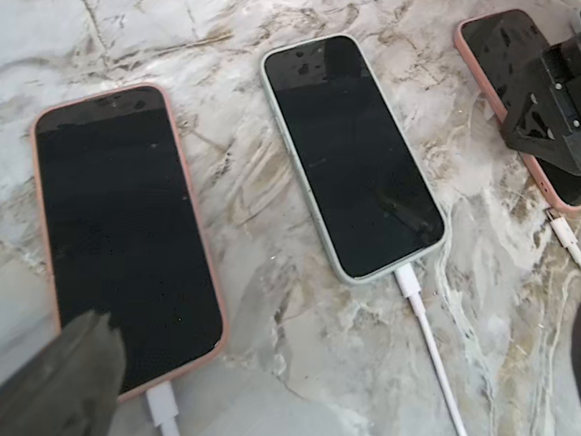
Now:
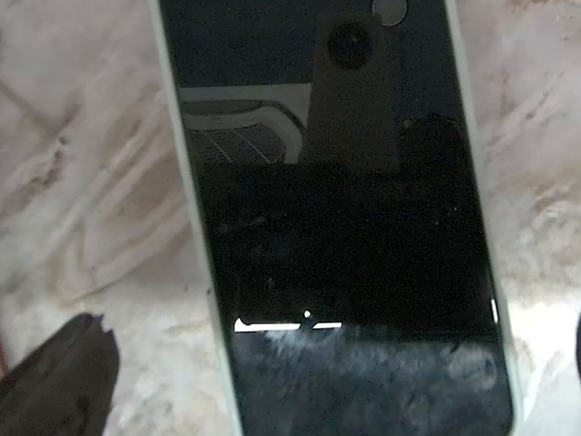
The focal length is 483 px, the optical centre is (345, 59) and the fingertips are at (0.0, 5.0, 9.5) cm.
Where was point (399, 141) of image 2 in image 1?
[370, 125]
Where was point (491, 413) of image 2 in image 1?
[433, 225]
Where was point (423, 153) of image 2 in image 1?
[380, 131]
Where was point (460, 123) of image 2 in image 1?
[390, 115]
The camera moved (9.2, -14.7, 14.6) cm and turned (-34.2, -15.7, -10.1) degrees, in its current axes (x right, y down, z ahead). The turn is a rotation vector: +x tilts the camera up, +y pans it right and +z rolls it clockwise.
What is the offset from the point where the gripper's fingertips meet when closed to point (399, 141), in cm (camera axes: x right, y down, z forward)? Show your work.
Match in image 1: (370, 125)
Lens distortion: small
With the camera's turn undone = (370, 125) rotated by (34.2, 15.7, 10.1) degrees = (537, -168)
Shift in y = -168 - 141 = -309 px
Pixels from centre = -168 - 59 = -227 px
Depth = (focal length × move down - pixels from centre × move ahead) / shift = (483 × (-14.7) - (-227) × 14.6) / (-309) = (-7100.1 - (-3314.2)) / (-309) = -3785.9 / (-309) = 12.3 cm
Right of the camera ≈ 1.4 cm
Down from the camera ≈ 1.9 cm
From the fingertips = (right, down, depth) - fingertips = (1.4, 1.9, 12.3) - (0.0, 5.0, 9.5) = (1.4, -3.1, 2.8) cm
Between the fingers? no
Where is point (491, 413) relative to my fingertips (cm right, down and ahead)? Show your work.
Match in image 1: (433, 225)
Lens distortion: small
With the camera's turn undone = (433, 225) rotated by (34.2, 15.7, 10.1) degrees = (572, -45)
Shift in y = -45 - 413 = -458 px
Pixels from centre = -45 - 59 = -104 px
Depth = (focal length × move down - pixels from centre × move ahead) / shift = (483 × (-14.7) - (-104) × 14.6) / (-458) = (-7100.1 - (-1518.4)) / (-458) = -5581.7 / (-458) = 12.2 cm
Right of the camera ≈ 3.7 cm
Down from the camera ≈ 8.3 cm
From the fingertips = (right, down, depth) - fingertips = (3.7, 8.3, 12.2) - (0.0, 5.0, 9.5) = (3.7, 3.3, 2.7) cm
Between the fingers? no
